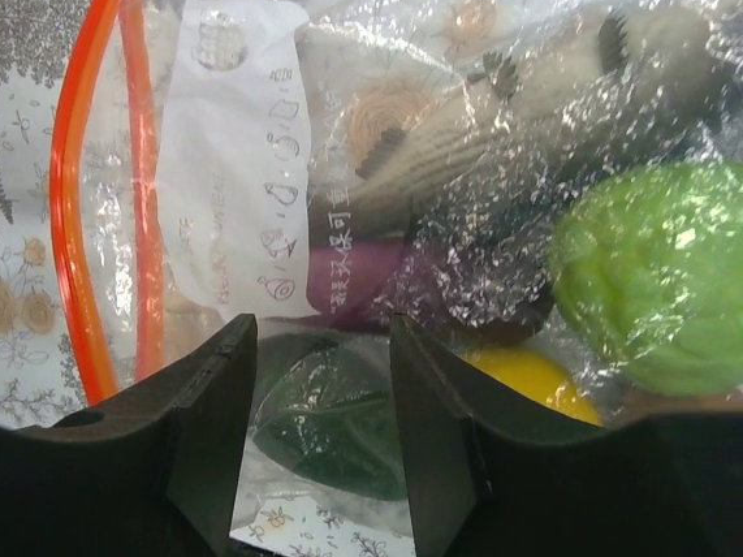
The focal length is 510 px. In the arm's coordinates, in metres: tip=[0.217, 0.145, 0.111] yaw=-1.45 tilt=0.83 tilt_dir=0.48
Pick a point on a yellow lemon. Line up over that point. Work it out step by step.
Yellow lemon: pixel (525, 371)
Spot straight below the gripper: (378, 293)
Error right in the picture: about 0.056 m
Error up in the picture: about -0.026 m
Picture right, in the arm's axes = (cos(yaw), sin(yaw)) = (cos(-1.45), sin(-1.45)) = (0.121, -0.993)
Picture up, in the arm's axes = (-sin(yaw), cos(yaw)) = (0.993, 0.121)
Move = error right * picture right + error up * picture up = 0.056 * (0.121, -0.993) + (-0.026) * (0.993, 0.121) = (-0.019, -0.059) m
Goal = tip + move = (0.217, 0.145) + (-0.019, -0.059) = (0.198, 0.086) m
Distance to move = sqrt((-0.019)^2 + (-0.059)^2) = 0.062 m
Lined up already (within 0.02 m)? 0.062 >= 0.02, so no
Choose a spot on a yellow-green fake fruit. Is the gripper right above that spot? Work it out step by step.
Yellow-green fake fruit: pixel (646, 254)
Spot straight below the gripper: (378, 293)
Error right in the picture: about 0.087 m
Error up in the picture: about 0.022 m
Picture right, in the arm's axes = (cos(yaw), sin(yaw)) = (cos(-1.45), sin(-1.45)) = (0.121, -0.993)
Picture up, in the arm's axes = (-sin(yaw), cos(yaw)) = (0.993, 0.121)
Move = error right * picture right + error up * picture up = 0.087 * (0.121, -0.993) + 0.022 * (0.993, 0.121) = (0.032, -0.084) m
Goal = tip + move = (0.217, 0.145) + (0.032, -0.084) = (0.249, 0.061) m
Distance to move = sqrt(0.032^2 + (-0.084)^2) = 0.090 m
Lined up (within 0.02 m)? 0.090 >= 0.02, so no
